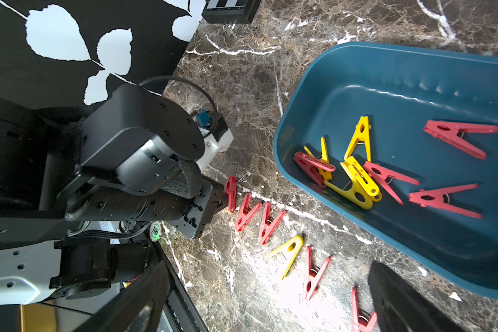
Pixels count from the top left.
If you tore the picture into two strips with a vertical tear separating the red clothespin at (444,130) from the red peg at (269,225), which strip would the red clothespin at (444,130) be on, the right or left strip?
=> Right.
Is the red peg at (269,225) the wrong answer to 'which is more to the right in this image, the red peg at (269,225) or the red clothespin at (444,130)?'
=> Yes.
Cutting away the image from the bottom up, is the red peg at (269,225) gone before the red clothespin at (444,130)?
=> Yes.
